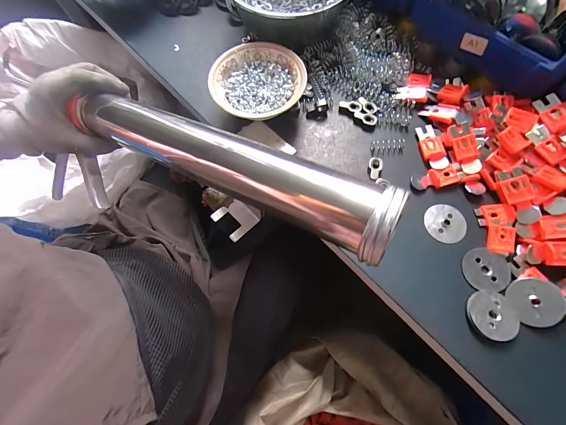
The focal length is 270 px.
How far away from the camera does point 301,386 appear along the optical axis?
494 mm

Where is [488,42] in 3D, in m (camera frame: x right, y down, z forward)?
(0.247, -0.205, 0.324)

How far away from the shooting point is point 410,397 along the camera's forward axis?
1.526 ft

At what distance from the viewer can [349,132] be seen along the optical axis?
1.188 feet

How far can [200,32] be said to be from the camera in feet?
1.432

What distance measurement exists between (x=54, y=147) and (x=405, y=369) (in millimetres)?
634

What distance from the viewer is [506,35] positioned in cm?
31.3

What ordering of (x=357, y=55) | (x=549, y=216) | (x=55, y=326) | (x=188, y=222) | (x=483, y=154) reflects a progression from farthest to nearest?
(x=188, y=222), (x=357, y=55), (x=483, y=154), (x=549, y=216), (x=55, y=326)

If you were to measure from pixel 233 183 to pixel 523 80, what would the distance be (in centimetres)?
36.1

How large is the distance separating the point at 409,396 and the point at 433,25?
0.584m

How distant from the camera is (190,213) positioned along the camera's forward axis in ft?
1.695

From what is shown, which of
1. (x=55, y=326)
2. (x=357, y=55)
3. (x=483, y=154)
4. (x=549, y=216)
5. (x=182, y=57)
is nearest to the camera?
(x=55, y=326)

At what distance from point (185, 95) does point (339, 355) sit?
0.529 meters

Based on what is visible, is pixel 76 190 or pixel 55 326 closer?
pixel 55 326

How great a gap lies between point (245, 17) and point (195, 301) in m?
0.424

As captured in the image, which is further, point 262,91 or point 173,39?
point 173,39

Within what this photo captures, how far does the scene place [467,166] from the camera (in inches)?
12.85

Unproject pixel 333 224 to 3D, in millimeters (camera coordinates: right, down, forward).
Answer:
(37, 9, 195)

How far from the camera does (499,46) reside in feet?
1.047

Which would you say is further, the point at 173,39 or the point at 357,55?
the point at 173,39

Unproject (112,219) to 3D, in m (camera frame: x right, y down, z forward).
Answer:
(-0.309, 0.013, 0.487)

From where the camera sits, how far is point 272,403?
441 millimetres

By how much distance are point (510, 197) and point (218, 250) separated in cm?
76.4
